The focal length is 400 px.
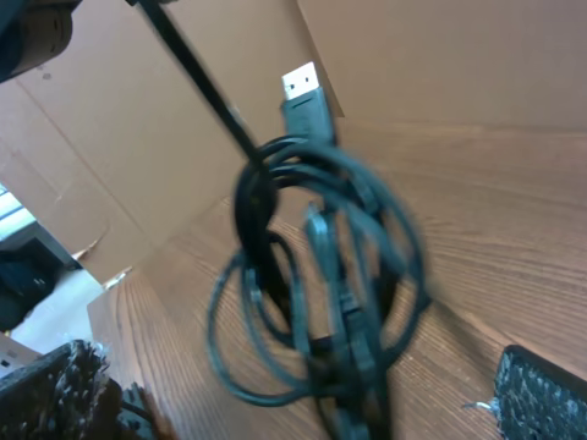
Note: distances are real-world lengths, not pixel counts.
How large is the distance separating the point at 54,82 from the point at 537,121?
0.900 meters

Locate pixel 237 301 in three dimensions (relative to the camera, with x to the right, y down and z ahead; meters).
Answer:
(-0.093, 0.136, 0.668)

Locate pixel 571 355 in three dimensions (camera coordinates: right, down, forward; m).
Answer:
(0.262, 0.127, 0.364)

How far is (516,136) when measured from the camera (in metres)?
0.664

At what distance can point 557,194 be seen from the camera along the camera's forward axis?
524 mm

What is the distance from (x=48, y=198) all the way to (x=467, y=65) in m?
0.865

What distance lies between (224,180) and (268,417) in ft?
2.192

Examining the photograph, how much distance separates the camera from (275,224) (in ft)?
2.642

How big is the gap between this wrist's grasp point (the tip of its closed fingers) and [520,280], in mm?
441

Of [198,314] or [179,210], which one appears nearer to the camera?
[198,314]

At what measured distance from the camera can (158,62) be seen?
87.9cm

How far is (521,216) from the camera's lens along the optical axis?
0.522 m

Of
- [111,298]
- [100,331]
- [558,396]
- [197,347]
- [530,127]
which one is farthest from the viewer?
[111,298]

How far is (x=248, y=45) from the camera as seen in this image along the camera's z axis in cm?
97.3

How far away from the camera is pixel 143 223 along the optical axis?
0.948 m

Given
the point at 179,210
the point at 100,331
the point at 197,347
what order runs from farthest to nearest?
1. the point at 179,210
2. the point at 100,331
3. the point at 197,347

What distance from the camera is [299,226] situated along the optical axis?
0.758 m

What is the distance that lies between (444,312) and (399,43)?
0.566 metres

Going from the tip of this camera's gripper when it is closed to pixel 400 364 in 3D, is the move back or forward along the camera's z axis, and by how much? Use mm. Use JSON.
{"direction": "forward", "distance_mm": 345}

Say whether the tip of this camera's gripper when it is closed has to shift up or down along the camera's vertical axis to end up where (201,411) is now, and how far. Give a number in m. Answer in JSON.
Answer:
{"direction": "down", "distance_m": 0.216}

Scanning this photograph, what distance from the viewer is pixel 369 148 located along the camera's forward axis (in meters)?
0.876

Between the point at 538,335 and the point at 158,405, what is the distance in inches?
19.45

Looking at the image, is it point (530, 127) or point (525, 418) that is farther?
point (530, 127)

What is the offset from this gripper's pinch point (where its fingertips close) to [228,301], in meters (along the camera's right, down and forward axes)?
(-0.114, 0.104, 0.586)

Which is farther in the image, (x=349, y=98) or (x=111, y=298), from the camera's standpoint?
(x=349, y=98)

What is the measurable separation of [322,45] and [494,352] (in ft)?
2.740

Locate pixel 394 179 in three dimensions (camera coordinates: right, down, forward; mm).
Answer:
(189, -77, 738)
